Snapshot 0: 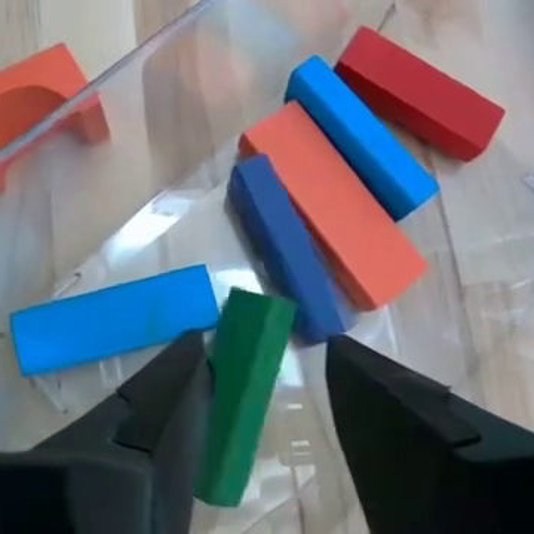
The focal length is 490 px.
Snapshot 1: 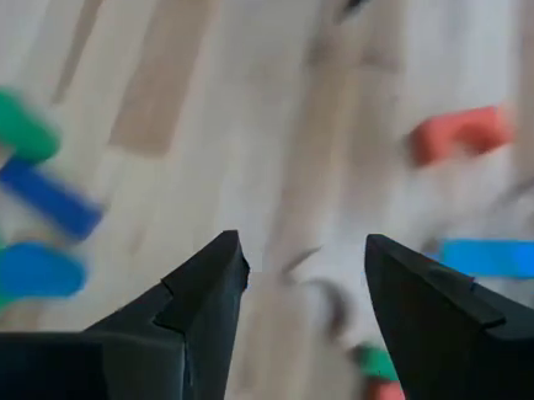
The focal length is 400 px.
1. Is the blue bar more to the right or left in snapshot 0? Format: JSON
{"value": "left"}
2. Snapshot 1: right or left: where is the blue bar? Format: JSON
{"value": "left"}
